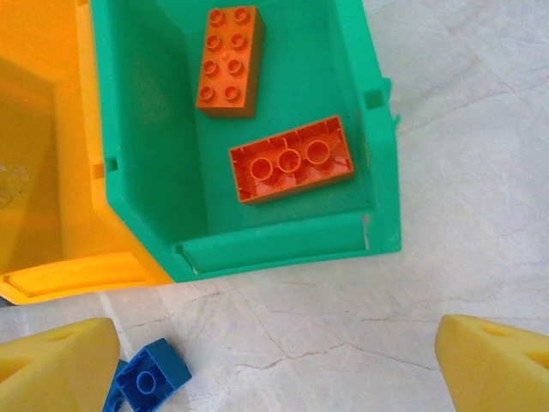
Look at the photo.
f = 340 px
Would the blue brick at column 157, row 372 appear on the right or left if this photo were shown mirrored?
1. right
2. left

1.

If we want the blue brick at column 157, row 372 and the long orange lego at column 305, row 158 less likely to touch, which way should the blue brick at column 157, row 372 be nudged sideways in the picture, right or left?
1. left
2. right

1.

If an object at the centre and the yellow bin at column 65, row 245 were listed from left to right, would the yellow bin at column 65, row 245 be listed before or after the centre object?
1. before
2. after

1.

